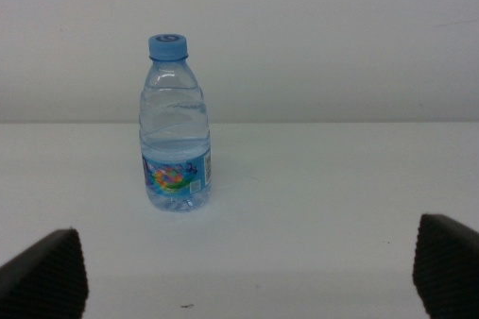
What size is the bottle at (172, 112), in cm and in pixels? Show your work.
True size ≈ 16.0 cm
Endpoints: (169, 34), (178, 211)
Size in the image = √((178 − 169)² + (211 − 34)²) = 177 px
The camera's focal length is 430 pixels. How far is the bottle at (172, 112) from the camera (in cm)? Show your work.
Depth = focal length × true size / size in the image = 430 × 16.0 / 177 = 38.9 cm
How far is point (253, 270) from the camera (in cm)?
36.0
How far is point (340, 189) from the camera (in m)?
0.47
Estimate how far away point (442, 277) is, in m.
0.11
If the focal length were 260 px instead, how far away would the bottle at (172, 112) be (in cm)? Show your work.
Depth = focal length × true size / size in the image = 260 × 16.0 / 177 = 23.5 cm
